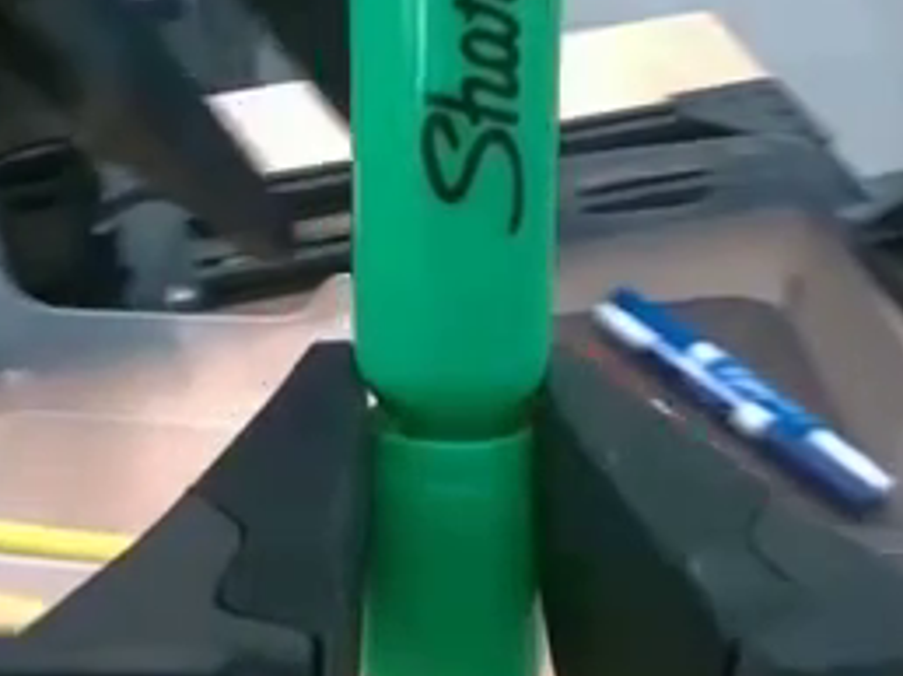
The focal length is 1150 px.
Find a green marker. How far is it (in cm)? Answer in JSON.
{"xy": [449, 19], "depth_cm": 8.6}
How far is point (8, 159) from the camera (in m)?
0.49
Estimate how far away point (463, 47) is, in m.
0.09
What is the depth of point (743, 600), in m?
0.06
